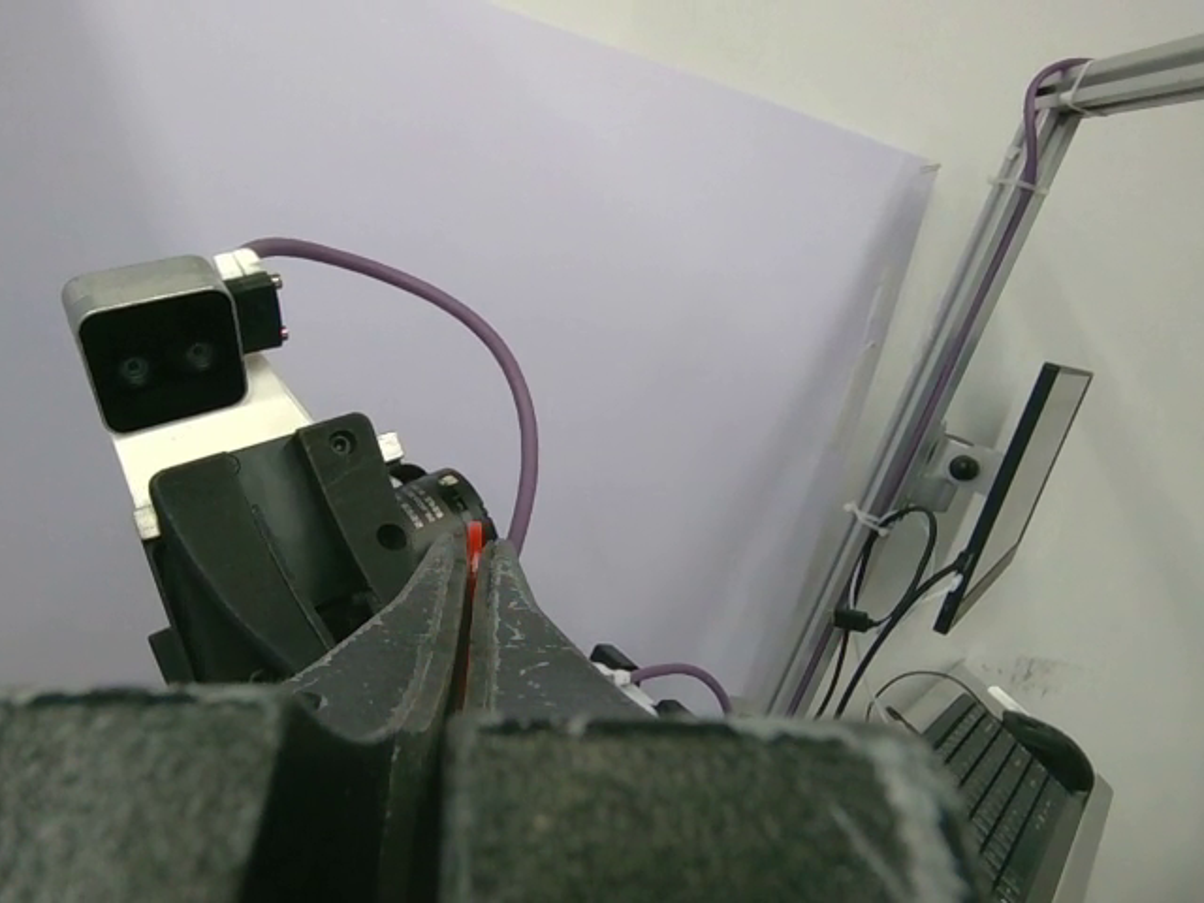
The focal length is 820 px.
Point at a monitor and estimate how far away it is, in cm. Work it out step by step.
Pixel: (1061, 380)
Endpoints: (958, 619), (1069, 368)
Apparent size = sqrt((1069 - 958)^2 + (619 - 368)^2) = 274 px
Real size: about 20.4 cm
Depth = focal length * real size / apparent size = 820 * 20.4 / 274 = 61.1 cm
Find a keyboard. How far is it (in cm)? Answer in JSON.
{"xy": [1022, 807], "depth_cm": 73.1}
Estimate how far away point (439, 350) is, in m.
0.771
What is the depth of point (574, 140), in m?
0.713
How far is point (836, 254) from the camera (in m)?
0.761
